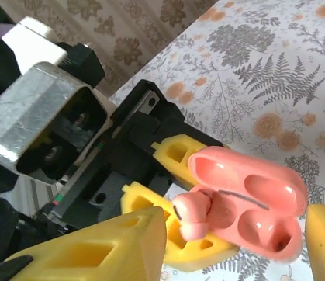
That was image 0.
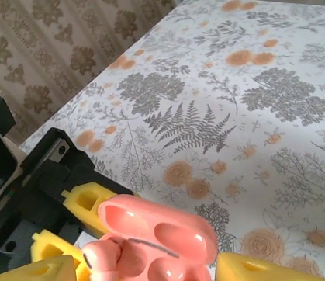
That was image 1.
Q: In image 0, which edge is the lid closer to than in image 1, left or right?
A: right
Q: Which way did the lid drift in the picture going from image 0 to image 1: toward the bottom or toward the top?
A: toward the bottom
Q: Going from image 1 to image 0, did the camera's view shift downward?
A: yes
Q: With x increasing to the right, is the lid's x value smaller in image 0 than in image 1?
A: no
